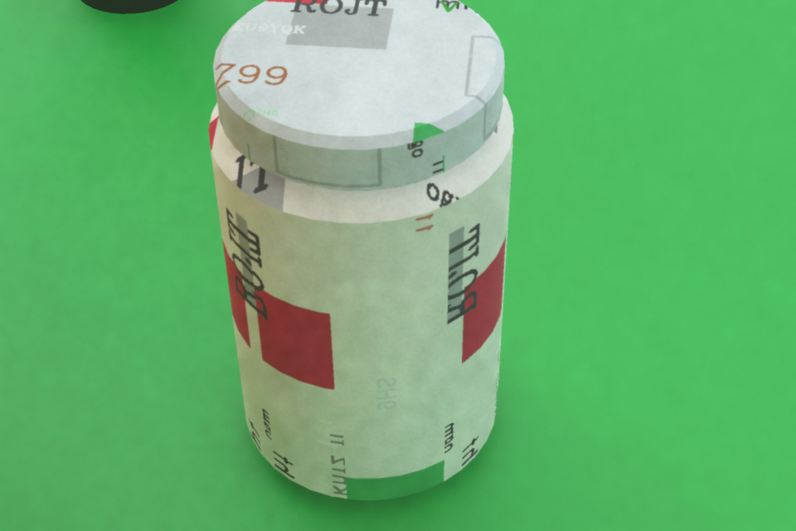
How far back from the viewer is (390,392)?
1.105 feet

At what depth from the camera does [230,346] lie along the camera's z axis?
415 mm

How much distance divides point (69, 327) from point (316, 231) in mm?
149

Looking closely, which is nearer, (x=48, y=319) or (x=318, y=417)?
(x=318, y=417)

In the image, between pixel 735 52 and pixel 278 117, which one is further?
pixel 735 52

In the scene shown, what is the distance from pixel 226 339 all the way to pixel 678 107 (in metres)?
0.192

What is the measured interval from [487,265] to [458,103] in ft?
0.160

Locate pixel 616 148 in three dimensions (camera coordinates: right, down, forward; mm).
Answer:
(77, -41, 483)

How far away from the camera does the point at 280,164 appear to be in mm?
296

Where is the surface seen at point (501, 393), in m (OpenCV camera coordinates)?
(0.030, 0.037, 0.400)

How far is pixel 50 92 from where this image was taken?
51.0 cm

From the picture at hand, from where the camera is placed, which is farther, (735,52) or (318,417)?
(735,52)

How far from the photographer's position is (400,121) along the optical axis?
0.291m

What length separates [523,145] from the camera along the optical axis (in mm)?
484

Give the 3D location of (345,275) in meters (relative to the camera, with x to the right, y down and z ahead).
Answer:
(-0.012, 0.002, 0.309)

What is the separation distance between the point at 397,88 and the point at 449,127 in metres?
0.016

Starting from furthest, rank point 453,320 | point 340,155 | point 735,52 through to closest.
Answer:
point 735,52
point 453,320
point 340,155

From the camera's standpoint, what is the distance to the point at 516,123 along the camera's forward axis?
1.619 feet

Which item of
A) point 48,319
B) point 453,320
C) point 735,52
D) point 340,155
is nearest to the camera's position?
point 340,155

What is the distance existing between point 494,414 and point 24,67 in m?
0.248

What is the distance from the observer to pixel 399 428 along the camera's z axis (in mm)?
347

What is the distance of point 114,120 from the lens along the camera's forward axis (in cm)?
49.7

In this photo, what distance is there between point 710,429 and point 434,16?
0.149 metres
